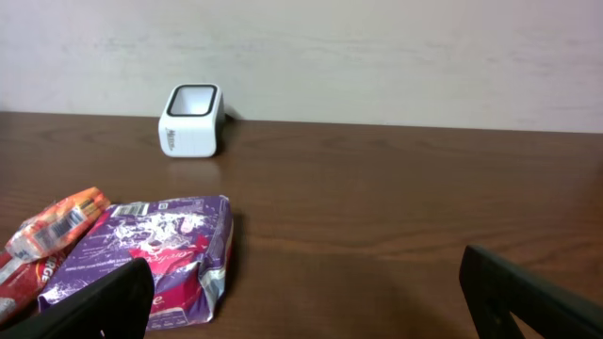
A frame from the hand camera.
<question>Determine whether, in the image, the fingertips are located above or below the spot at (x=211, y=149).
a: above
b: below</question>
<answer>b</answer>
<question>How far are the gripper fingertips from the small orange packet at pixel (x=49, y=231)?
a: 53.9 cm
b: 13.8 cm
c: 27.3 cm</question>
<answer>c</answer>
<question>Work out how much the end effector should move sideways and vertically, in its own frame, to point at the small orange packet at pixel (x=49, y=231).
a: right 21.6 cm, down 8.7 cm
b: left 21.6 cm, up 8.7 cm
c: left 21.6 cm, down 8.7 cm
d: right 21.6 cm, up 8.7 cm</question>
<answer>c</answer>
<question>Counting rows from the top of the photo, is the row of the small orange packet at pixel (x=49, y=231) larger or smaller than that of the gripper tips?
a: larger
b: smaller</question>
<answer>b</answer>
